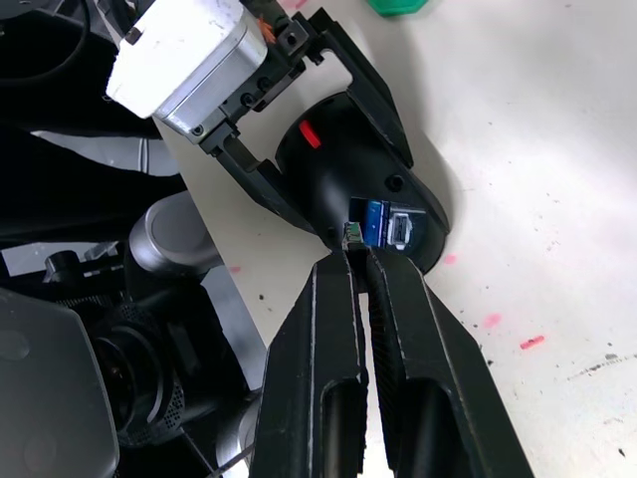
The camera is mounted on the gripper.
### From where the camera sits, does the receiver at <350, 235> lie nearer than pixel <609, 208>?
yep

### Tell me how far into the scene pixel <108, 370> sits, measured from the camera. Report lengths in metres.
0.313 m

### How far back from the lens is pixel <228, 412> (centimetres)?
39.4 cm

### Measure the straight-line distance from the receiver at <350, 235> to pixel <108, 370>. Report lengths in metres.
0.295 m

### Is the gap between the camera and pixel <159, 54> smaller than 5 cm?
nope

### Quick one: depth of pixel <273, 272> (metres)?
0.240 m

